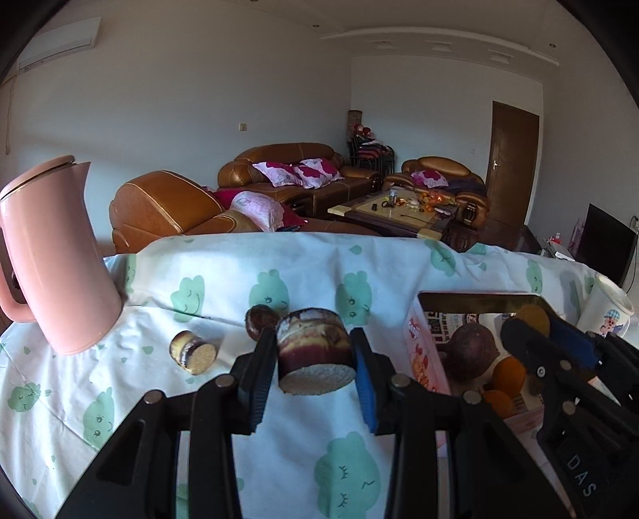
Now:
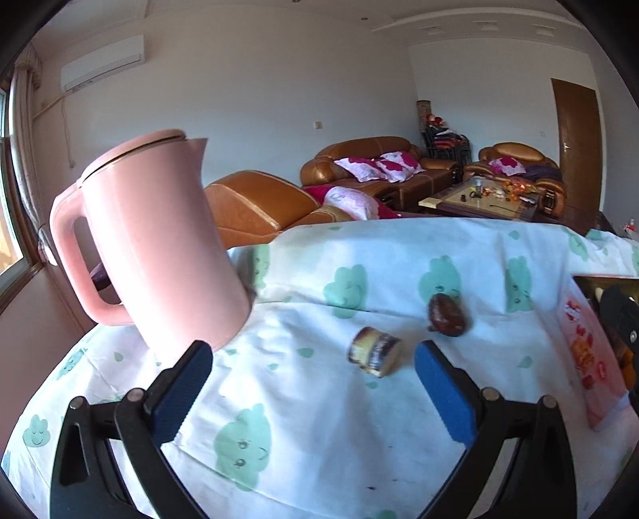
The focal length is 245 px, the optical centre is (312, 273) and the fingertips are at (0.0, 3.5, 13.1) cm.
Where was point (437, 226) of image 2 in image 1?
[277, 241]
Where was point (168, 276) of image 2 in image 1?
[55, 282]
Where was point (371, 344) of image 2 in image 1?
[182, 345]
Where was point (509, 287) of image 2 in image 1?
[342, 301]
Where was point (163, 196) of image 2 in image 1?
[52, 216]
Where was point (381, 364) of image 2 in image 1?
[187, 362]
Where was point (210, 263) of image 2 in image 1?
[87, 271]
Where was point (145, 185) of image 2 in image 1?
[40, 207]
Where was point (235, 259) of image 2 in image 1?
[115, 266]
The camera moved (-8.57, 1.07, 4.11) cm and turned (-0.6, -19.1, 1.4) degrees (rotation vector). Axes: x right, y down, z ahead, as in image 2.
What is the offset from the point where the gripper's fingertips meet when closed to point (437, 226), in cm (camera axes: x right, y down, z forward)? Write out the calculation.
Match in image 1: (277, 241)
Lens distortion: too large to triangulate
Estimated depth ~ 23.7 cm
Right of the camera ~ 13.6 cm
Down from the camera ~ -5.1 cm
Offset = (right, down, depth) - fingertips = (13.6, -5.1, 23.7) - (0.0, 3.5, 13.1) = (13.6, -8.6, 10.6) cm
Between the fingers? no
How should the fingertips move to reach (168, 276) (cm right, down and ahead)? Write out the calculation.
Match in image 1: (55, 282)
Lens distortion: too large to triangulate
Estimated depth ~ 19.1 cm
Right of the camera ~ -12.8 cm
Down from the camera ~ 0.3 cm
Offset = (right, down, depth) - fingertips = (-12.8, 0.3, 19.1) - (0.0, 3.5, 13.1) = (-12.8, -3.2, 6.0) cm
Between the fingers? no
